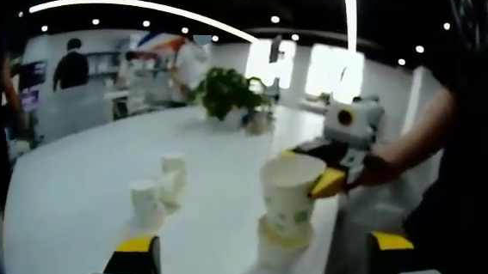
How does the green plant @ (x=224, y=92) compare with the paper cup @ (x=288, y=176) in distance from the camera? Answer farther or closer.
farther
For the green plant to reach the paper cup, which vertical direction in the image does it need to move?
down
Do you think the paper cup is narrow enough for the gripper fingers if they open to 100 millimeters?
yes
